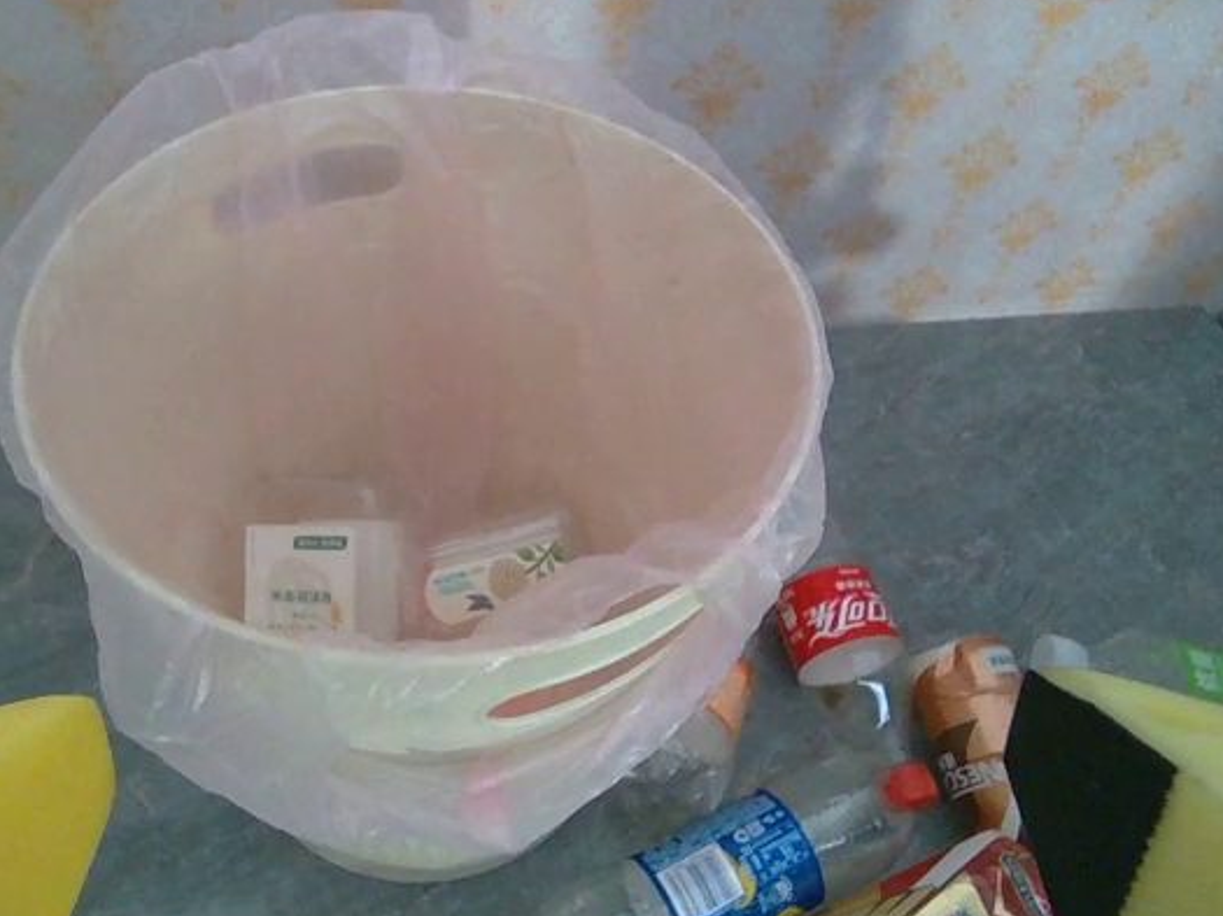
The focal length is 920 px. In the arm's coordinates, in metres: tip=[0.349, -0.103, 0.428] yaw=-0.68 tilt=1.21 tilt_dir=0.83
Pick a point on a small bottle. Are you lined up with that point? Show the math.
Small bottle: pixel (816, 837)
Where the gripper would land if lowered straight down: below the image
Gap right in the image ≈ 0.173 m
Gap up in the image ≈ 0.098 m
Image right, in the arm's axes = (cos(yaw), sin(yaw)) = (cos(-0.68), sin(-0.68)) = (0.778, -0.629)
Image up, in the arm's axes = (-sin(yaw), cos(yaw)) = (0.629, 0.778)
Move = gap right × image right + gap up × image up = 0.173 × (0.778, -0.629) + 0.098 × (0.629, 0.778) = (0.196, -0.033) m
Target = tip + move = (0.349, -0.103) + (0.196, -0.033) = (0.545, -0.136) m
Distance to move = √(0.196² + (-0.033)²) = 0.199 m
Lined up (within 0.02 m)? 0.199 ≥ 0.02, so no
